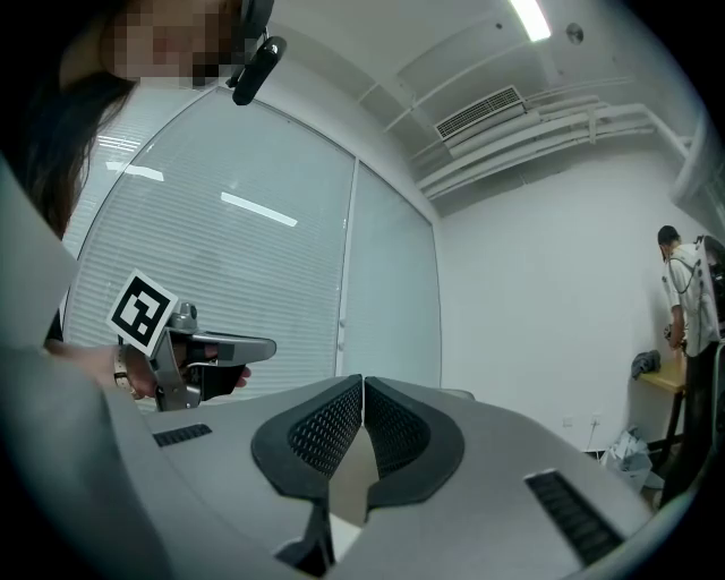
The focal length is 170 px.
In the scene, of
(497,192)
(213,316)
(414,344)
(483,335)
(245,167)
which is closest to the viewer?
(213,316)

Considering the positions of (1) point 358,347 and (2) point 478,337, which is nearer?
(1) point 358,347

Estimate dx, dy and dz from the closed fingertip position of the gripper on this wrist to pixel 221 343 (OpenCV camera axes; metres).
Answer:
(-0.146, 0.006, 0.041)

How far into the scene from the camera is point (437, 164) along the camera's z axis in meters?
1.759

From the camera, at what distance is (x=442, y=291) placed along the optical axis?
1.618m

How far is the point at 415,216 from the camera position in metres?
1.540

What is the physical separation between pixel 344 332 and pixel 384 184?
1.212m

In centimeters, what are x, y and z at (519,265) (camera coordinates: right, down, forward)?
(141.8, -21.2, 124.4)

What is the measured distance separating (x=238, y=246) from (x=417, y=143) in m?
2.294

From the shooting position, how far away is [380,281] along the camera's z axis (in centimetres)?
102.8

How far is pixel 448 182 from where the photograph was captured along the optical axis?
5.274 feet

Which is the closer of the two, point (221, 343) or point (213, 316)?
point (221, 343)

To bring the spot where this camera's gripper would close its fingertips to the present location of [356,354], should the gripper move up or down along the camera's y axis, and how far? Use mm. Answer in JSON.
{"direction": "down", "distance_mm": 270}

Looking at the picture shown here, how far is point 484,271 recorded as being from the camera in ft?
4.869

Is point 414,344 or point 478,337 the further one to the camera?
point 478,337

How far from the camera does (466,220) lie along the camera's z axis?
5.783 ft

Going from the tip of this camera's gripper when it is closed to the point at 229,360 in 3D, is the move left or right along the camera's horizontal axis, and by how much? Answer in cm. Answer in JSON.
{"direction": "left", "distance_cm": 14.0}

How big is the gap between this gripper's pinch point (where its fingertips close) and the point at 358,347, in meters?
0.765

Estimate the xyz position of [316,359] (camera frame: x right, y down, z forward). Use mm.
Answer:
(-202, 301, 682)

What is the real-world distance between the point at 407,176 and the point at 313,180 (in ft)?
4.052

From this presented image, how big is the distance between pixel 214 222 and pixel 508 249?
2.127 metres

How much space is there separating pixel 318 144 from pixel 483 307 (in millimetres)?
1853

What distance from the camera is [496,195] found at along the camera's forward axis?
1.520m

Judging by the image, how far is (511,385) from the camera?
104.0cm

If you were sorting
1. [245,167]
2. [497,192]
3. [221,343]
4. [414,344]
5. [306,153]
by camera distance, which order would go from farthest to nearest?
[497,192], [414,344], [306,153], [245,167], [221,343]

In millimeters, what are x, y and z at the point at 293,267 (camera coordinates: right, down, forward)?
(-296, -88, 688)

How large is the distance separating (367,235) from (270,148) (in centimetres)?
72.7
